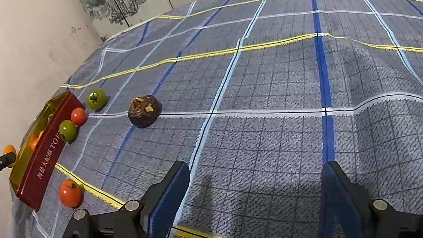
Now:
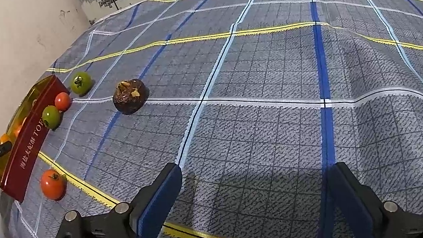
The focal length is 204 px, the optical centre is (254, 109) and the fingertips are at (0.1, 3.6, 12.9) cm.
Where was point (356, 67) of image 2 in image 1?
[356, 75]
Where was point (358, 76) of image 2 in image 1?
[357, 84]
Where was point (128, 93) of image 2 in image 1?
[142, 108]
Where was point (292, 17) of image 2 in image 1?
[295, 30]
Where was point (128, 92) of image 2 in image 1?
[142, 107]
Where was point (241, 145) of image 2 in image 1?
[247, 154]
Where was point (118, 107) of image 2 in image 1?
[133, 121]
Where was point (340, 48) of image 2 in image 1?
[340, 57]
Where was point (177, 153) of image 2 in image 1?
[188, 162]
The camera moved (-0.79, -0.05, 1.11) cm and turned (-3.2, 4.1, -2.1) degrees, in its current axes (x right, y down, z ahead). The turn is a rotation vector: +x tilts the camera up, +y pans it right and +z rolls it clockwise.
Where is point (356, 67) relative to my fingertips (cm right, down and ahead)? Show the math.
Match in image 1: (356, 75)
Lens distortion: too large to triangulate
Depth by eye ≈ 15.5 cm
Right of the camera ≈ 8.7 cm
Down from the camera ≈ -3.5 cm
From the fingertips = (right, down, depth) − fingertips = (8.7, -3.5, 15.5) − (0.1, 3.6, 12.9) = (8.6, -7.1, 2.6) cm
Between the fingers? no
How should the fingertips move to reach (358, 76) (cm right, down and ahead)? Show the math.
Match in image 1: (357, 84)
Lens distortion: noticeable, but triangulation still works here
Without the rotation = (357, 84) rotated by (3.2, -4.1, 2.1) degrees = (341, 77)
Parallax in x = 341 − 358 = -17 px
Pixels from centre = 341 − 254 = 87 px
Depth = (focal length × move right − pixels from centre × move ahead) / parallax = (204 × (-0.79) − 87 × 1.11) / (-17) = (-161.16 − 96.57) / (-17) = -257.73 / (-17) = 15.2 cm
Right of the camera ≈ 8.7 cm
Down from the camera ≈ -2.8 cm
From the fingertips = (right, down, depth) − fingertips = (8.7, -2.8, 15.2) − (0.1, 3.6, 12.9) = (8.6, -6.4, 2.3) cm
Between the fingers? no
